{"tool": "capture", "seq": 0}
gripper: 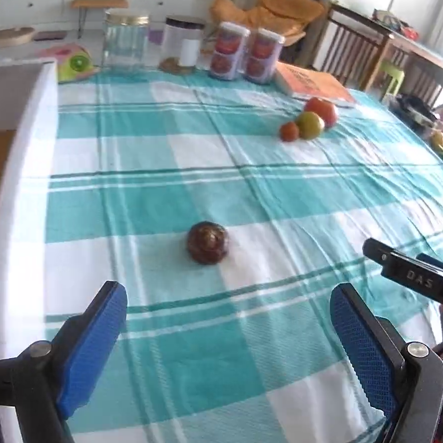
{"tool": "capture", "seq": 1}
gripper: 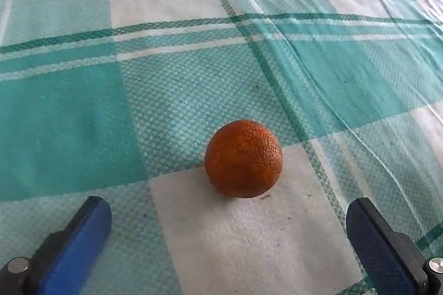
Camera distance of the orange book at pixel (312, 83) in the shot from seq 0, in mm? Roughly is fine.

It's 693 millimetres away.

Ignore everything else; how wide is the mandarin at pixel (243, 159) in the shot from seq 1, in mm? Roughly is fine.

Something like 31 millimetres.

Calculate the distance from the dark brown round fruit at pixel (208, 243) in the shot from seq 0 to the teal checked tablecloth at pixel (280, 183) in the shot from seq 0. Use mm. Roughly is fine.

Around 168 millimetres.

